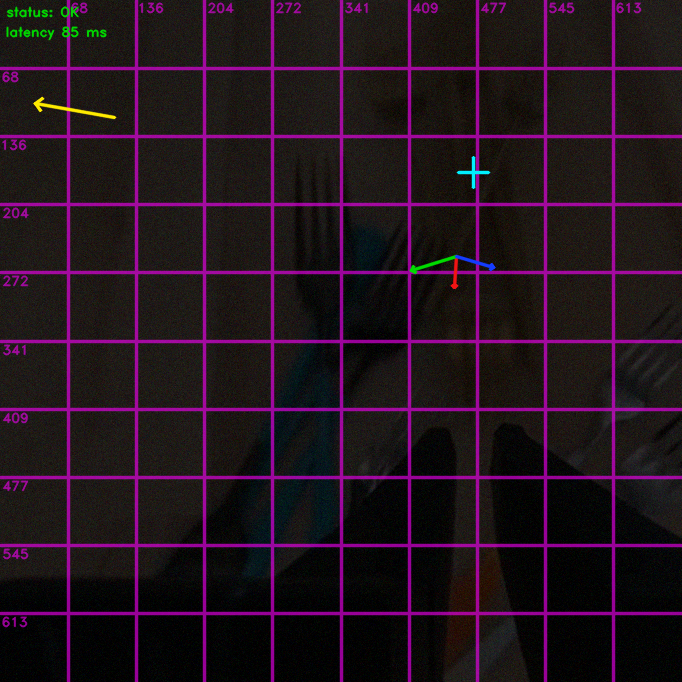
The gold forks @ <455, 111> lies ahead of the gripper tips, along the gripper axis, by 241 millimeters.
